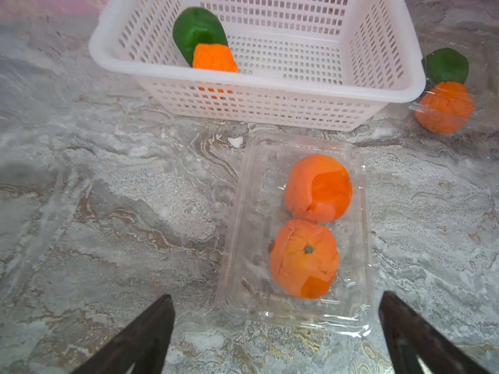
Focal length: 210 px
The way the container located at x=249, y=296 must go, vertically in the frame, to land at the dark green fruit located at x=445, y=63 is up.
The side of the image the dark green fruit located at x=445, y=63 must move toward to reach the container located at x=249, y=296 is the left.
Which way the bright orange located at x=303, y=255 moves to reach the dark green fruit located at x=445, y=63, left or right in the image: right.
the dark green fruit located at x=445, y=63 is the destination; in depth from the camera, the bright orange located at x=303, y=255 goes farther
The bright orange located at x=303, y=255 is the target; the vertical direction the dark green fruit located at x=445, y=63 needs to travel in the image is down.
